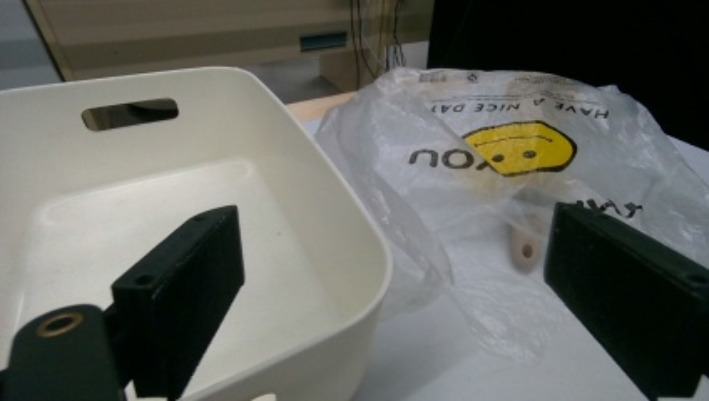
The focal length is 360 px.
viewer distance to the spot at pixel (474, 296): 25.4cm
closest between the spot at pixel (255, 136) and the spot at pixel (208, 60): the spot at pixel (255, 136)
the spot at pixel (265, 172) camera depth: 33.2cm
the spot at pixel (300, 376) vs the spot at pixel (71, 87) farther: the spot at pixel (71, 87)
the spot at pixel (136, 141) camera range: 31.2cm
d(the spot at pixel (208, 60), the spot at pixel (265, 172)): 118.7cm
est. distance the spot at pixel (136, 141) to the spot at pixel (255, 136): 10.0cm
